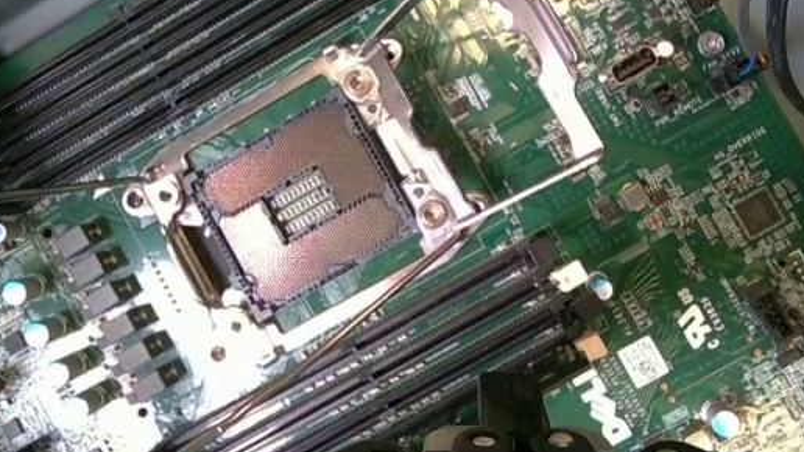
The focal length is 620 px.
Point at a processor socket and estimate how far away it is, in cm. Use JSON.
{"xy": [301, 197], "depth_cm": 19.4}
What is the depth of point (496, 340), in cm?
18.6
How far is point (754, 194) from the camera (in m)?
0.187
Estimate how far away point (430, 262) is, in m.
0.182
